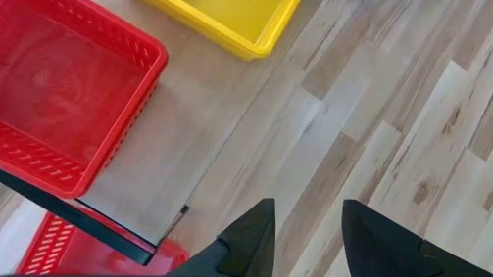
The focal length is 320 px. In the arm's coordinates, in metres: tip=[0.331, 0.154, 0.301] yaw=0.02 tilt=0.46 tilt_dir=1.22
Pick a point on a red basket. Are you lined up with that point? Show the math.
Red basket: pixel (52, 89)
Where the gripper would land: (252, 192)
Error right in the image ≈ -0.166 m
Error up in the image ≈ 0.084 m
Image right, in the arm's axes = (cos(yaw), sin(yaw)) = (cos(0.02), sin(0.02)) = (1.000, 0.020)
Image up, in the arm's axes = (-sin(yaw), cos(yaw)) = (-0.020, 1.000)
Move = error right × image right + error up × image up = -0.166 × (1.000, 0.020) + 0.084 × (-0.020, 1.000) = (-0.168, 0.081) m
Goal = tip + move = (0.331, 0.154) + (-0.168, 0.081) = (0.163, 0.235) m
Distance to move = √((-0.168)² + 0.081²) = 0.187 m
Lined up (within 0.02 m)? 0.187 ≥ 0.02, so no
